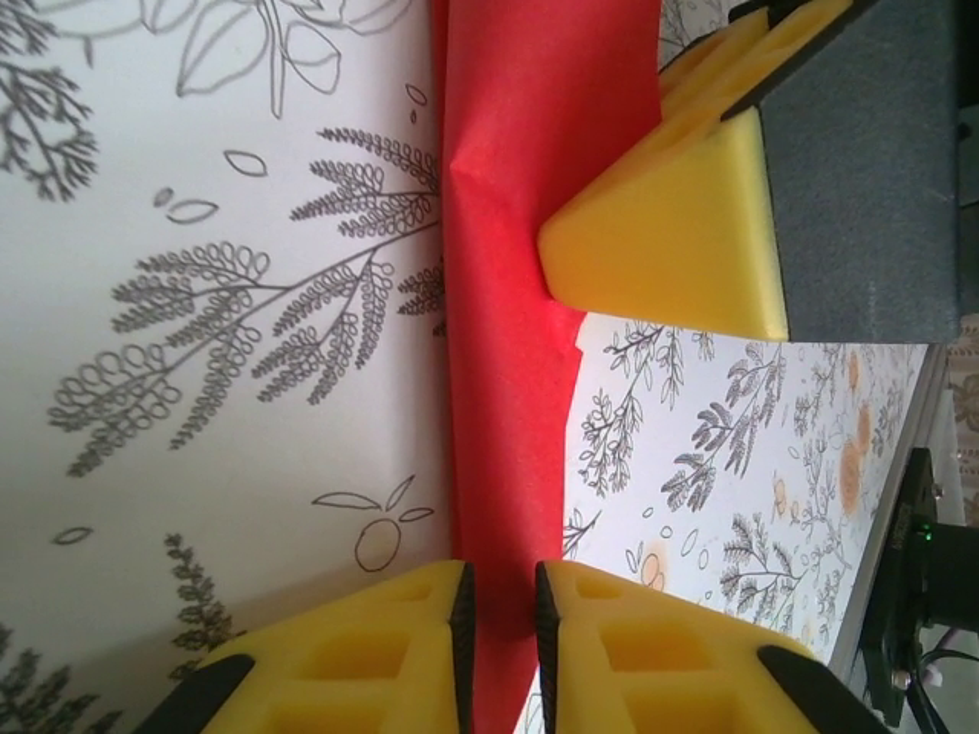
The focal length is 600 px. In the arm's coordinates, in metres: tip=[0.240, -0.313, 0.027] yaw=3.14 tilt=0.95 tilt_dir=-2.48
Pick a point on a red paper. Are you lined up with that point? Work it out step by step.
Red paper: at (548, 87)
Where the gripper would land if lowered straight down: (471, 577)
Error right in the image: about 0.007 m
Error up in the image: about 0.082 m
Image right, in the arm's axes = (cos(yaw), sin(yaw)) = (cos(3.14), sin(3.14)) = (-1.000, 0.002)
Image up, in the arm's axes = (-sin(yaw), cos(yaw)) = (-0.002, -1.000)
Move = error right * image right + error up * image up = 0.007 * (-1.000, 0.002) + 0.082 * (-0.002, -1.000) = (-0.007, -0.082) m
Goal = tip + move = (0.240, -0.313) + (-0.007, -0.082) = (0.233, -0.395) m
Length of the move = sqrt((-0.007)^2 + (-0.082)^2) = 0.082 m
Lined up (within 0.02 m)? 0.082 >= 0.02, so no
